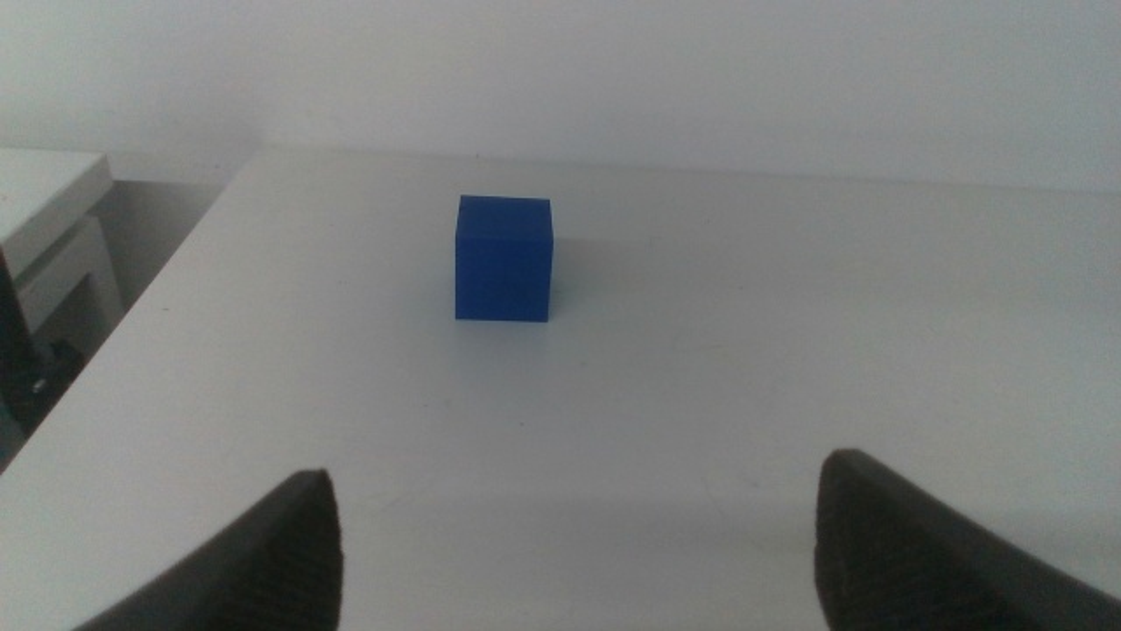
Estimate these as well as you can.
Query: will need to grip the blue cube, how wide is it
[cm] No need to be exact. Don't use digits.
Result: five centimetres
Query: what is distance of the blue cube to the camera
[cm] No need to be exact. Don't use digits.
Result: forty-one centimetres
